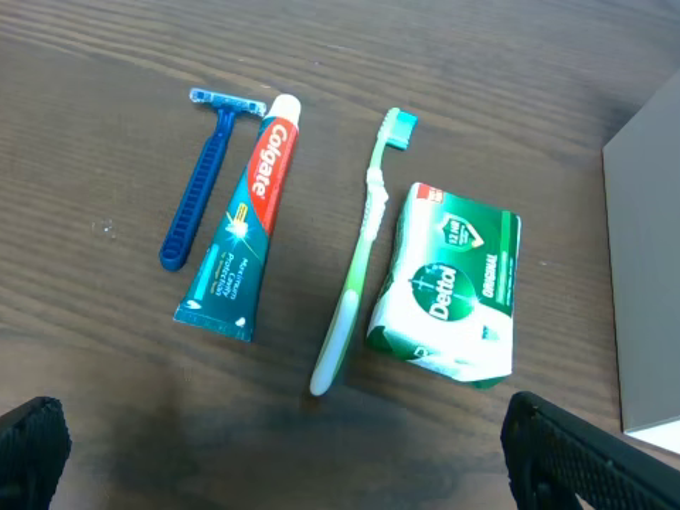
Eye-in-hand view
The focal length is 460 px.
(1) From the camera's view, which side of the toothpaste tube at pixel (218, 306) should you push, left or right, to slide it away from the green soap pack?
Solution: Right.
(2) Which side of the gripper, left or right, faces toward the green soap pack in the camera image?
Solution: Right.
